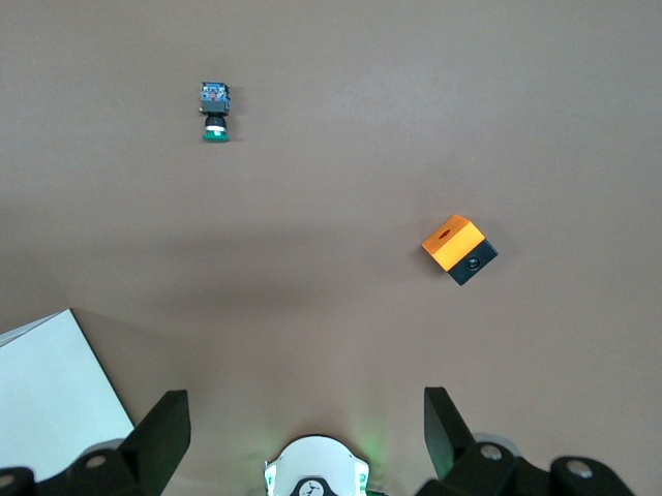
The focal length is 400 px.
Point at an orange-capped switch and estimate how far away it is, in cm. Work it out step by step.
Location: (458, 247)
Endpoints: (440, 227), (478, 269)
Size in pixels = √((478 - 440)² + (269 - 227)²) = 57 px
Real size ≈ 8.5 cm
Depth = focal length · real size / size in pixels = 400 · 8.5 / 57 = 59.6 cm
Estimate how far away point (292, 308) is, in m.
0.663
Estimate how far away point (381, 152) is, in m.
0.606
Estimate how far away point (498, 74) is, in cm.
58.0
